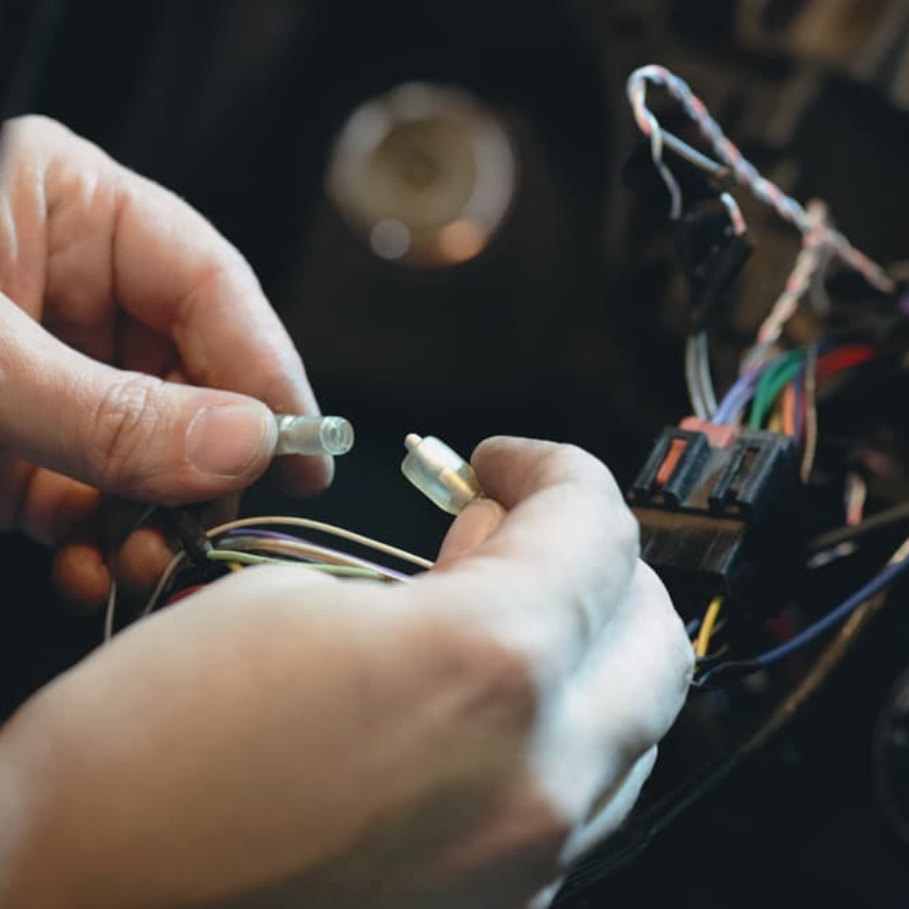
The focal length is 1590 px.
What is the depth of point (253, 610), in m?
0.274
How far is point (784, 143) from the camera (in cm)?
47.3
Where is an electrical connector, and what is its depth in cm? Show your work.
Pixel: (719, 510)
Edges: (694, 419), (742, 596)
Apparent span = sqrt((742 - 694)^2 + (596 - 419)^2) = 183 px
Physical span ≈ 4.1 cm
Distance from the camera = focal length * physical span / apparent span = 1590 * 4.1 / 183 = 35.6 cm
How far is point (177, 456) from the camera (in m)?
0.357
